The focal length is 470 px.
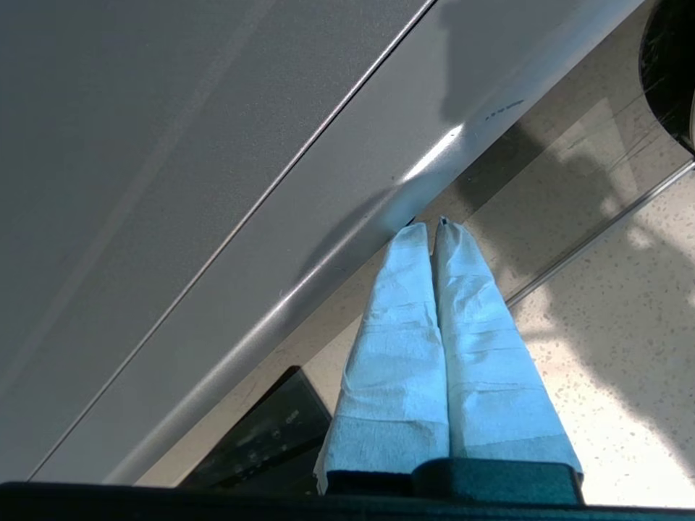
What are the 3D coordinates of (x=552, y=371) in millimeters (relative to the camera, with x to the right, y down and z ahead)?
(161, 87, 354)

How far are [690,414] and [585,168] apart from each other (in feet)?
0.622

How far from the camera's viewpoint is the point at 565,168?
35.2 centimetres

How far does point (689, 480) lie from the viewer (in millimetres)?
299

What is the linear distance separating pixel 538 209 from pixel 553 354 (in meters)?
0.115

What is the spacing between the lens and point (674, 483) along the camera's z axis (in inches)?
11.95

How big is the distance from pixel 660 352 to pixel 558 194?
13.6 cm

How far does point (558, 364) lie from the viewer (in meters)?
0.351

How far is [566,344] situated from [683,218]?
122 mm

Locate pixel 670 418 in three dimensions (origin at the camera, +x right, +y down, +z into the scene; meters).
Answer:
(0.225, 0.110, 0.307)

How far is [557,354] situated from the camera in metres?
0.352

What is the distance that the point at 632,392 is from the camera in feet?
1.053

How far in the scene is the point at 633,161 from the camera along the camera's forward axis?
0.326 meters

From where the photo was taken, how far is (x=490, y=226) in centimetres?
38.7

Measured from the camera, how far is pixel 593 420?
1.099ft

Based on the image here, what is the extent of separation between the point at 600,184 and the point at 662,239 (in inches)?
2.33

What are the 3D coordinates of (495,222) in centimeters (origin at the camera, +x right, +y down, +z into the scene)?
(12.4, -3.2, 38.4)

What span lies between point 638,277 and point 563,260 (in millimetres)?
53
